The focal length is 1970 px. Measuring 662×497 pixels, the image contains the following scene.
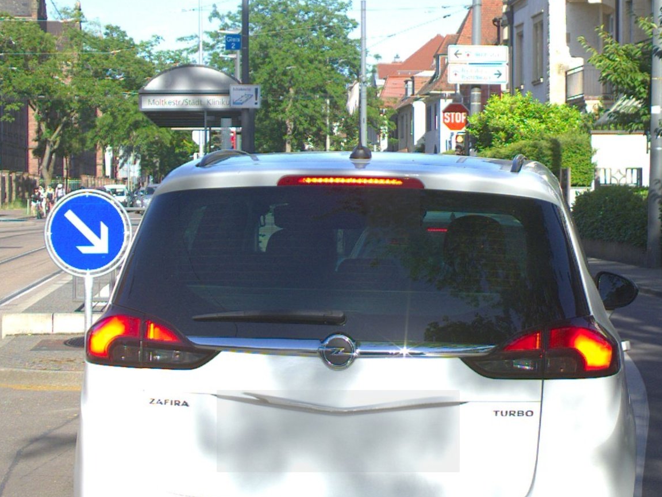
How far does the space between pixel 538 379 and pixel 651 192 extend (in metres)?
32.1

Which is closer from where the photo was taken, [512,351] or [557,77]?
[512,351]

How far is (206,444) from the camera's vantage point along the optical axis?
5.92m

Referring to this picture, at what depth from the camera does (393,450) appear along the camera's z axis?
587cm

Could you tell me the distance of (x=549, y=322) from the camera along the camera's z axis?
5937mm

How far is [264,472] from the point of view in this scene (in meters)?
5.87

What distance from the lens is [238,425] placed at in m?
5.87

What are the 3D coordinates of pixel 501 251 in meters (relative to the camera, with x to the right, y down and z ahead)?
(0.51, 0.01, 5.89)

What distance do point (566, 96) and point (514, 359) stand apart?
6172 cm

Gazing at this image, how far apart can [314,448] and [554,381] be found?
2.48 ft

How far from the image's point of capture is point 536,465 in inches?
231

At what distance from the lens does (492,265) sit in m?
5.90

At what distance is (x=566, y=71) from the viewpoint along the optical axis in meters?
66.9

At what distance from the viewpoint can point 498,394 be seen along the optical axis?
577 centimetres

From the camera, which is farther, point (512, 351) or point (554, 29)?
point (554, 29)

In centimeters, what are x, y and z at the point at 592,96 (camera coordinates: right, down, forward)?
(884, -510, 6657)

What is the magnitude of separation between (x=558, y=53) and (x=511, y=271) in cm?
6422

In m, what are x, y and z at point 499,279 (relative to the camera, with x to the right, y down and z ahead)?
(0.50, 0.09, 5.81)

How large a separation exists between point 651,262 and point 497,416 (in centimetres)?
3141

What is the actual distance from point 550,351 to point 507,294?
213 mm
